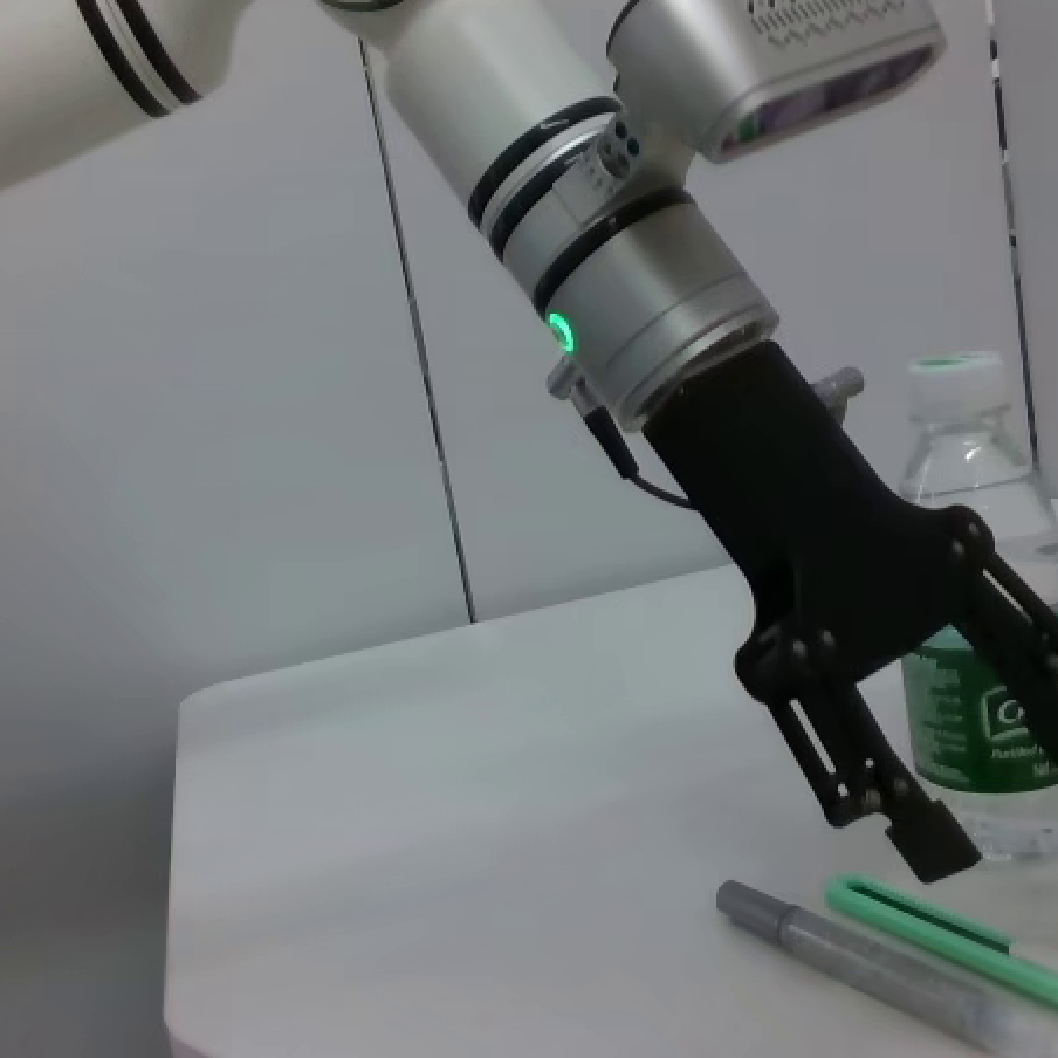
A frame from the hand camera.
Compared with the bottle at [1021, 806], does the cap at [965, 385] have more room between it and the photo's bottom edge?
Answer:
yes
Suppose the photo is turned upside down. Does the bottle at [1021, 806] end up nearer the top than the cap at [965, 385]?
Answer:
yes
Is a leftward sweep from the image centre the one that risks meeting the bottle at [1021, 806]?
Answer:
no
